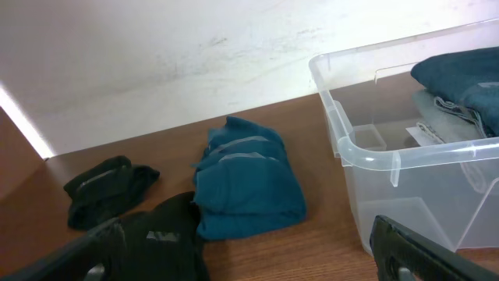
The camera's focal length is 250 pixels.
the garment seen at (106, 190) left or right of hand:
left
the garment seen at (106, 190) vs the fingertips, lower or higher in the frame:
higher
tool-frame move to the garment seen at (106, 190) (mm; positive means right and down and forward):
[-224, 169, 245]
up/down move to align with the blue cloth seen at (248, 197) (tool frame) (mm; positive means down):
104
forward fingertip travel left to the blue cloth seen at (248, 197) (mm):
150
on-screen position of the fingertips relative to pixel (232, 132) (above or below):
below
